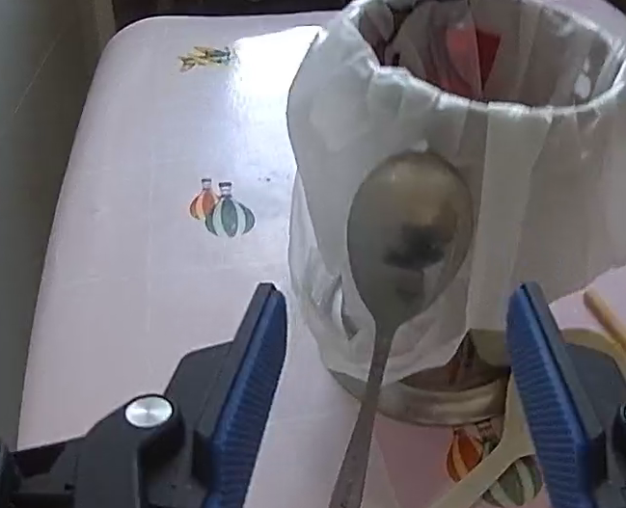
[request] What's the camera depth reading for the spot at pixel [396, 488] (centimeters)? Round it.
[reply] It's 24 centimetres away.
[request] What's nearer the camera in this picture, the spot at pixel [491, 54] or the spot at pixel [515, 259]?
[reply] That would be the spot at pixel [515, 259].
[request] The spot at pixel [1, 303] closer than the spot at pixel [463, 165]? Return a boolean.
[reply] False
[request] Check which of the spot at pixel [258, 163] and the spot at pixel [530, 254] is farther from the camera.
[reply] The spot at pixel [258, 163] is more distant.
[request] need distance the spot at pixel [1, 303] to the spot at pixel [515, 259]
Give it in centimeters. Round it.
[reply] Best guess: 72 centimetres.
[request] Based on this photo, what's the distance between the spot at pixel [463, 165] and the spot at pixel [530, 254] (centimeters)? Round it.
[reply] About 3 centimetres apart.
